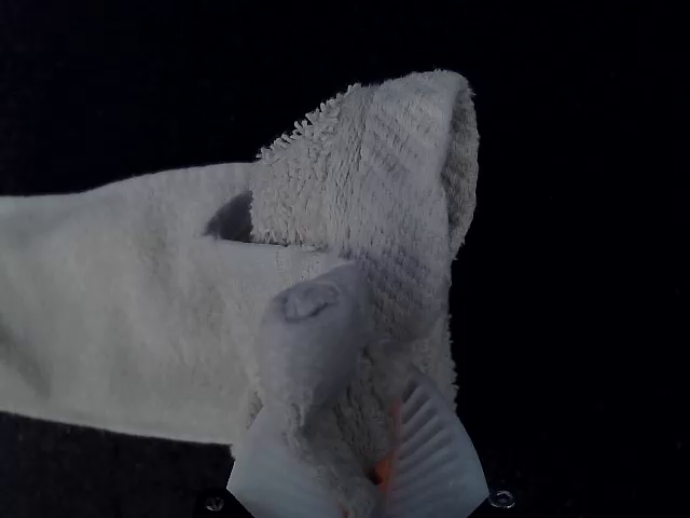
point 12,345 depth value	0.24 metres.
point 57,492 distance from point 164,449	0.10 metres.
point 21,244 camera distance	0.23 metres.
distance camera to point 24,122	0.28 metres.
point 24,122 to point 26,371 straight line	0.14 metres.
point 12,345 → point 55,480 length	0.08 metres.
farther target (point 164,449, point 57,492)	Point 57,492.
